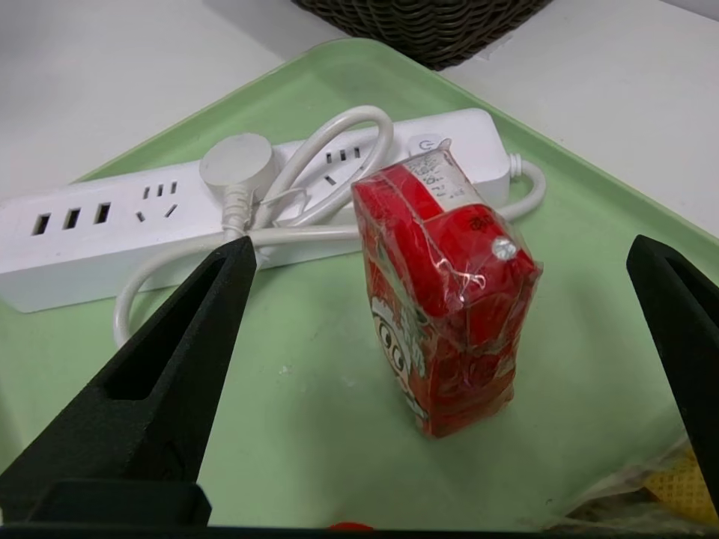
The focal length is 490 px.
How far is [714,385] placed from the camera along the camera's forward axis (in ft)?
0.25

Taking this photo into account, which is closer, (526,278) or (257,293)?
(526,278)

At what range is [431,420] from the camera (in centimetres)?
15.2

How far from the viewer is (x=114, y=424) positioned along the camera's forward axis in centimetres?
7.1

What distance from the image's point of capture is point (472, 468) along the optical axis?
165 mm

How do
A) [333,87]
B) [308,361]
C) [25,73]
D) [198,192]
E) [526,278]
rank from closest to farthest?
[526,278], [308,361], [198,192], [333,87], [25,73]

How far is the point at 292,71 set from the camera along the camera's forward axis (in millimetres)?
307

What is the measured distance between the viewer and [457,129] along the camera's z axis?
0.22m

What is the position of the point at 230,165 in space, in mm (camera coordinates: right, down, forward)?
(-53, -43, 205)

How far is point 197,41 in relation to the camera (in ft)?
1.20

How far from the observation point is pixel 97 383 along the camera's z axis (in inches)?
3.09

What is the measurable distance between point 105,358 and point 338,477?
0.12m

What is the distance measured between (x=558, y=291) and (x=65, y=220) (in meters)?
0.22

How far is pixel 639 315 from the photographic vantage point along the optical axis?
0.18 m

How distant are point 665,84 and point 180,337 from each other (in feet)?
0.95

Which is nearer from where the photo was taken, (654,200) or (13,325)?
(654,200)

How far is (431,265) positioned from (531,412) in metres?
0.10

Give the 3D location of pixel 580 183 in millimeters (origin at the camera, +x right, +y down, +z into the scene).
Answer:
(106, -41, 224)

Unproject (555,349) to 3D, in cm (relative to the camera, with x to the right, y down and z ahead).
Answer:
(7.6, 3.1, 18.3)

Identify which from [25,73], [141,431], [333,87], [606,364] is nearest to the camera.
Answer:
[141,431]

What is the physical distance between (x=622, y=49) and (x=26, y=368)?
35.6cm

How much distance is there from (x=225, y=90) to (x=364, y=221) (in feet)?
0.78

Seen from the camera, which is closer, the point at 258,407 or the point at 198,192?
the point at 258,407
